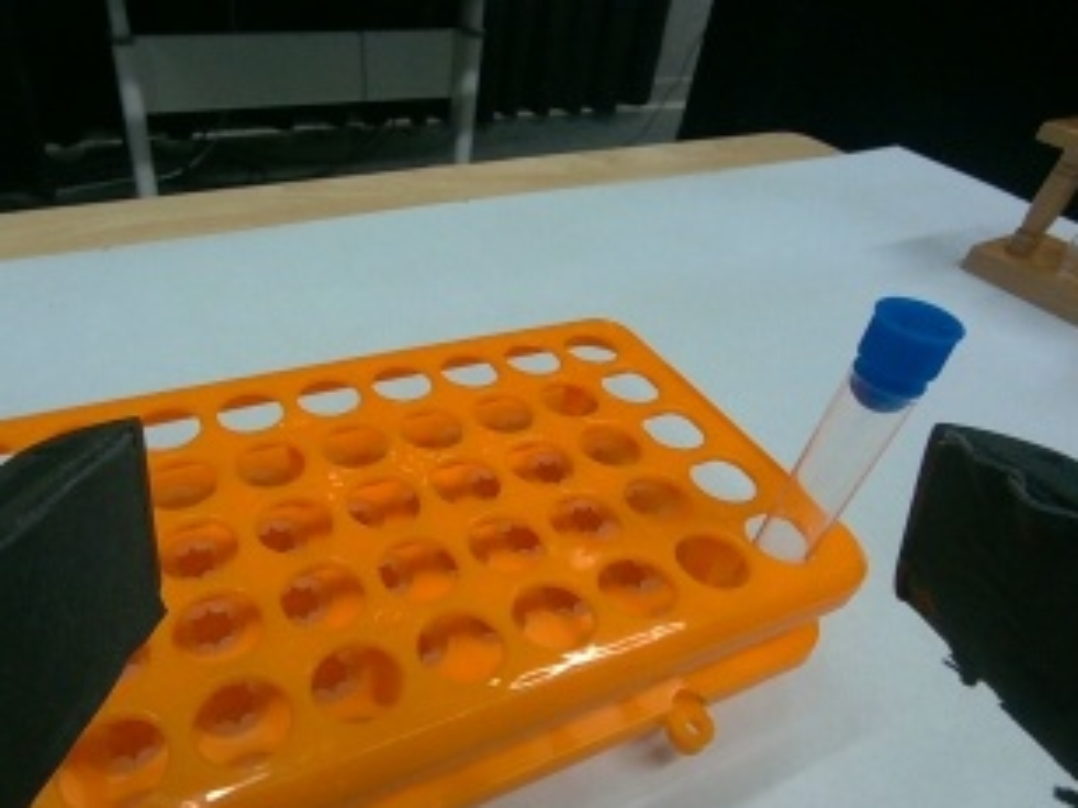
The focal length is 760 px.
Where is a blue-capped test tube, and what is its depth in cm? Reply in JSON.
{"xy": [911, 337], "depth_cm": 14.5}
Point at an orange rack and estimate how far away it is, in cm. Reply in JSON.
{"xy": [474, 589], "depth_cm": 17.1}
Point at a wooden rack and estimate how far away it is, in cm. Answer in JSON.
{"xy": [1013, 260], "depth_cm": 42.4}
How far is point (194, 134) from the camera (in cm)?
200.5
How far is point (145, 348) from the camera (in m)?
0.31
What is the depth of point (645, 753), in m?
0.20
